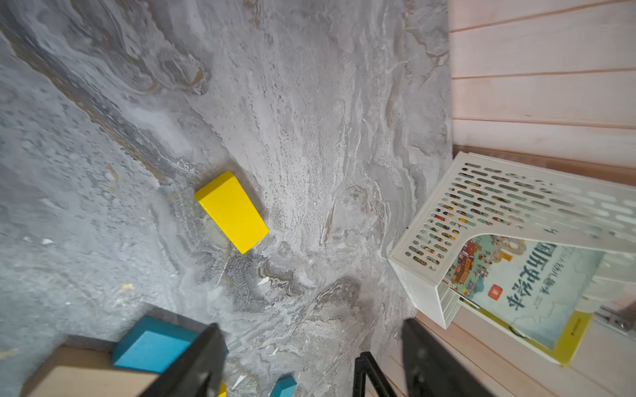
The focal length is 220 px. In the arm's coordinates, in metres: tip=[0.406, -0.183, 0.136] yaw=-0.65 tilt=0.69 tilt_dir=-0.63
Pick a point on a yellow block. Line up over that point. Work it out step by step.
Yellow block: at (224, 199)
Where the gripper would land: (223, 223)
Offset right in the image ~ 0.004 m
Offset up in the image ~ 0.017 m
Image right, in the arm's axes = (cos(yaw), sin(yaw)) = (cos(-0.65), sin(-0.65)) = (0.796, -0.605)
Image up, in the arm's axes = (-sin(yaw), cos(yaw)) = (0.605, 0.796)
Move = offset right * image right + offset up * image up = 0.004 * (0.796, -0.605) + 0.017 * (0.605, 0.796) = (0.013, 0.011) m
Goal = tip + move = (0.406, -0.183) + (0.013, 0.011) = (0.419, -0.172) m
Length of the move = sqrt(0.013**2 + 0.011**2) = 0.017 m
Lined up to begin with (within 0.02 m)? 0.017 < 0.02, so yes
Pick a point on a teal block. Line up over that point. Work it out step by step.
Teal block: at (155, 342)
Where the gripper would land: (223, 223)
Offset right in the image ~ -0.063 m
Offset up in the image ~ -0.076 m
Image right, in the arm's axes = (cos(yaw), sin(yaw)) = (cos(-0.65), sin(-0.65)) = (0.796, -0.605)
Image up, in the arm's axes = (-sin(yaw), cos(yaw)) = (0.605, 0.796)
Move = offset right * image right + offset up * image up = -0.063 * (0.796, -0.605) + (-0.076) * (0.605, 0.796) = (-0.096, -0.022) m
Goal = tip + move = (0.406, -0.183) + (-0.096, -0.022) = (0.310, -0.205) m
Length of the move = sqrt((-0.096)**2 + (-0.022)**2) = 0.098 m
Lined up to begin with (within 0.02 m)? 0.098 >= 0.02, so no
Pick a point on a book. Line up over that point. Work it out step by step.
Book: at (526, 280)
Where the gripper would land: (223, 223)
Offset right in the image ~ 0.384 m
Offset up in the image ~ -0.169 m
Image right, in the arm's axes = (cos(yaw), sin(yaw)) = (cos(-0.65), sin(-0.65)) = (0.796, -0.605)
Image up, in the arm's axes = (-sin(yaw), cos(yaw)) = (0.605, 0.796)
Move = offset right * image right + offset up * image up = 0.384 * (0.796, -0.605) + (-0.169) * (0.605, 0.796) = (0.203, -0.367) m
Goal = tip + move = (0.406, -0.183) + (0.203, -0.367) = (0.609, -0.550) m
Length of the move = sqrt(0.203**2 + (-0.367)**2) = 0.419 m
Lined up to begin with (within 0.02 m)? 0.419 >= 0.02, so no
